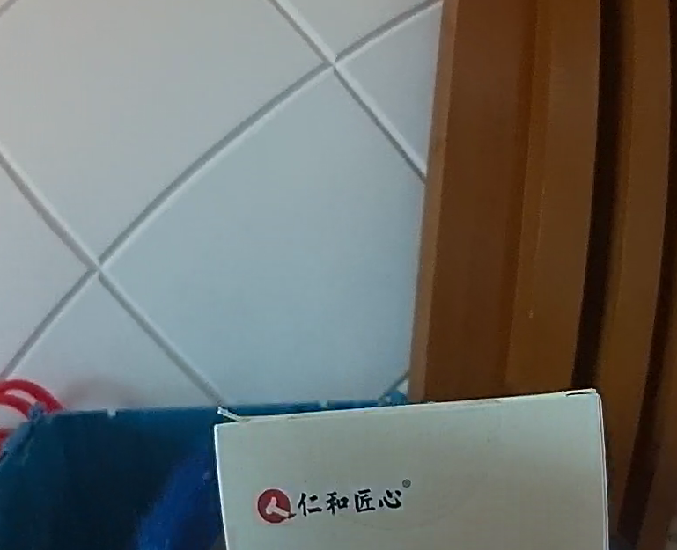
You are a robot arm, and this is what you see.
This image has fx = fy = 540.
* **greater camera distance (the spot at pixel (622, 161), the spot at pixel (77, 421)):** spot at pixel (622, 161)
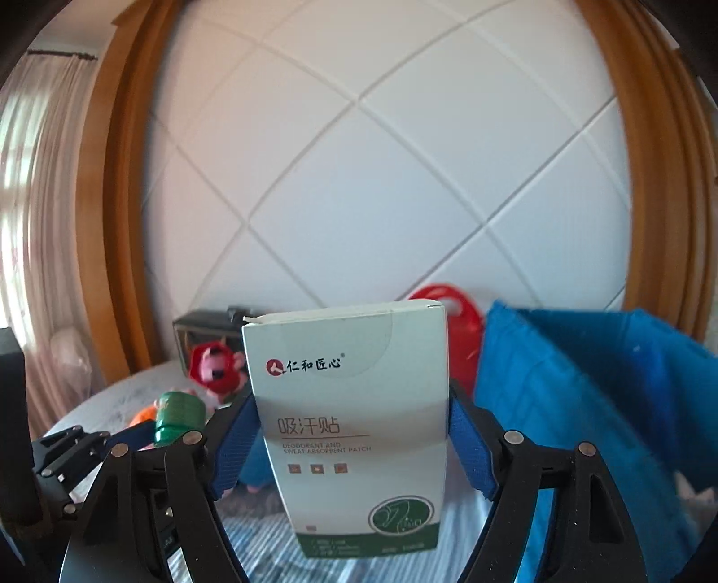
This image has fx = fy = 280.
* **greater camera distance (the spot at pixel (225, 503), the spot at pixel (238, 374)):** spot at pixel (238, 374)
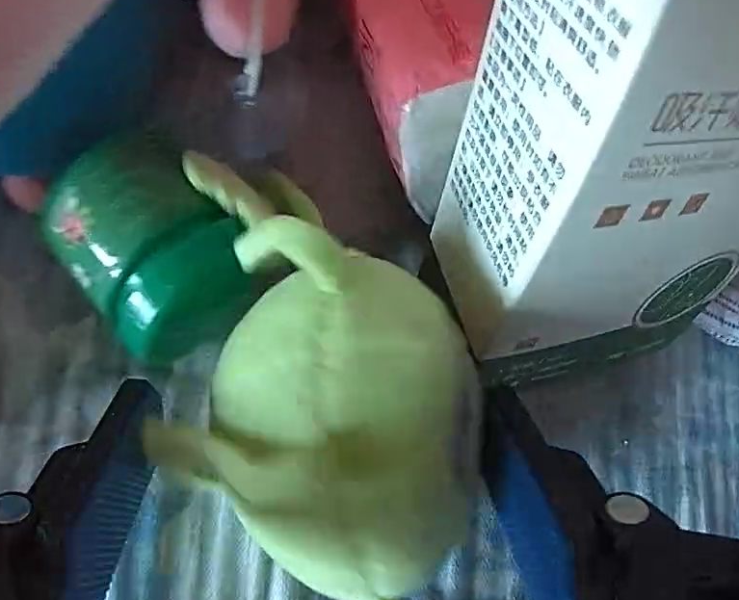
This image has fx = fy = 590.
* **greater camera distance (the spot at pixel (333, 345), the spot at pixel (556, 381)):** spot at pixel (556, 381)
